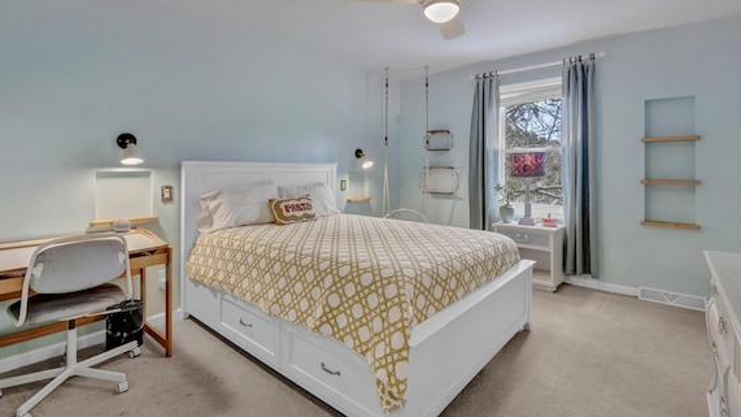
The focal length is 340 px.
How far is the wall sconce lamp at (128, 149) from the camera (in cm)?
241.4
